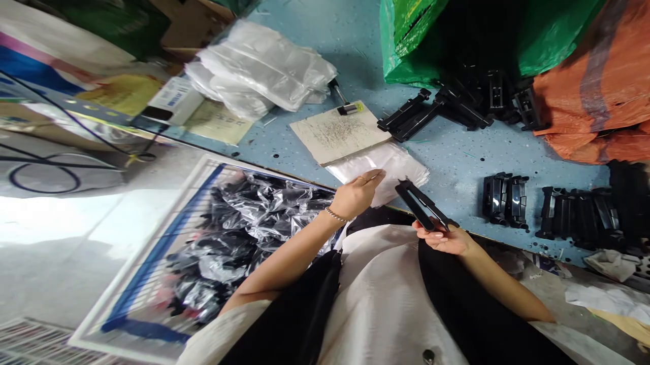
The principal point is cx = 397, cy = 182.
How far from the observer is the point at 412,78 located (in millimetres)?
424

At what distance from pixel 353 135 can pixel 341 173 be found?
4.90 inches

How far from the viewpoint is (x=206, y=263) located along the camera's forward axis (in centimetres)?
57.8

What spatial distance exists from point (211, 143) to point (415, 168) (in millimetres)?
488

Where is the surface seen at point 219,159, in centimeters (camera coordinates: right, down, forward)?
(-67.3, -11.8, 60.6)

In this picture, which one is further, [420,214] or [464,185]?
[464,185]

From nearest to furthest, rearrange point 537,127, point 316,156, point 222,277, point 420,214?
1. point 420,214
2. point 316,156
3. point 537,127
4. point 222,277

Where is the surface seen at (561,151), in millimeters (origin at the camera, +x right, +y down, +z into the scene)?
(428, -108, 417)

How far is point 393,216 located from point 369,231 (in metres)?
0.085

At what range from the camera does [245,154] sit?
1.261ft

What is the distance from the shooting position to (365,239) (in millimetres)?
422

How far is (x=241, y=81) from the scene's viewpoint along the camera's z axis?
32.9 cm

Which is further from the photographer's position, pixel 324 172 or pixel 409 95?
pixel 409 95

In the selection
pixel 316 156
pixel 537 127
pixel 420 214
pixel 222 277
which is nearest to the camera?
pixel 420 214

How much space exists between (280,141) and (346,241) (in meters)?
0.389

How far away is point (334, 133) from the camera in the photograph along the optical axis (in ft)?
1.257

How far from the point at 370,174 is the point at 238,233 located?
77.9 cm

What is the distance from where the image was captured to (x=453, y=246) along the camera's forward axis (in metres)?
0.316

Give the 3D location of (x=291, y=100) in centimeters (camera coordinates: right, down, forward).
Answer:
(-23.4, -24.1, 35.5)

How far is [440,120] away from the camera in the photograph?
1.419ft

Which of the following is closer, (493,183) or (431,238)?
(431,238)

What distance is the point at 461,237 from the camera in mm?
310

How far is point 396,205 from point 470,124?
34.2 cm
